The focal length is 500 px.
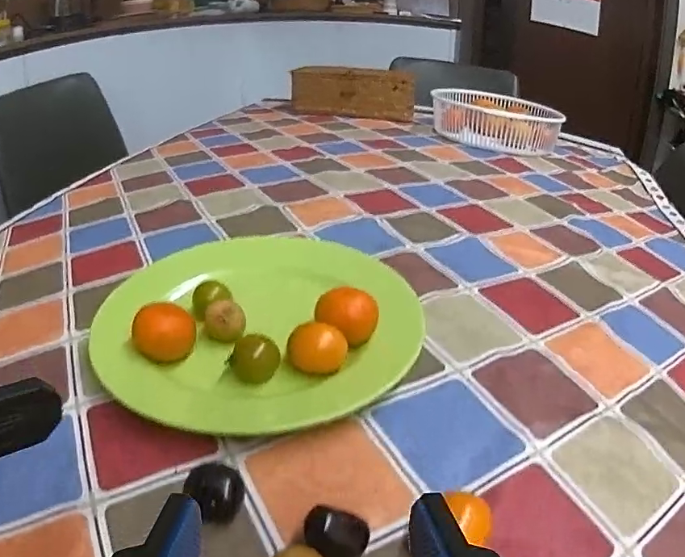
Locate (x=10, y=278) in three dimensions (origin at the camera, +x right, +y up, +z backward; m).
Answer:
(-0.315, 0.014, -0.403)

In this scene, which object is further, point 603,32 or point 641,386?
point 603,32

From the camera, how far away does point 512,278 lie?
1.376ft

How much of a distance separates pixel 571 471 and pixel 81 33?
1.45 m

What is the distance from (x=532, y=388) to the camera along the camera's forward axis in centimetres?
29.4

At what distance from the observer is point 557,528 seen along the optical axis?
204 mm

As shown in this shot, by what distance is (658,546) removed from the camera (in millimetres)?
191

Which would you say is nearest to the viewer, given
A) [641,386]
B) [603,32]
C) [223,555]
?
[223,555]

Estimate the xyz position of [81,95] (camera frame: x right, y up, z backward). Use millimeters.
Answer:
(-643, 497, -1091)

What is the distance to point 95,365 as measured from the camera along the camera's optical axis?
0.865 ft

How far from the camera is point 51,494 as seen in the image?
0.667 ft

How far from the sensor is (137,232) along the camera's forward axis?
0.48 meters

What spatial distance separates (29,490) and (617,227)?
660 millimetres

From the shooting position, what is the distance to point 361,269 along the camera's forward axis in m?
0.38

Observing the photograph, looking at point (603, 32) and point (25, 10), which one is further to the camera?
point (603, 32)

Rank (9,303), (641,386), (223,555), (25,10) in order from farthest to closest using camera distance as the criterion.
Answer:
(25,10) → (9,303) → (641,386) → (223,555)

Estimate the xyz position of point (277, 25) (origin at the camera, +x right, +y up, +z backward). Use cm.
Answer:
(-25.1, 109.0, -191.7)

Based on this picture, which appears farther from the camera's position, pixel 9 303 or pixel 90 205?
pixel 90 205

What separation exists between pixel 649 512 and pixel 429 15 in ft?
7.09

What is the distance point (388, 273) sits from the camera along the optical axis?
0.37 meters

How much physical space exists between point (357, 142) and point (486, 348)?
55.6 centimetres

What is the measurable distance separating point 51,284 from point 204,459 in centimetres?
25.9

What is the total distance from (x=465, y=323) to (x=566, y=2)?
90.41 inches
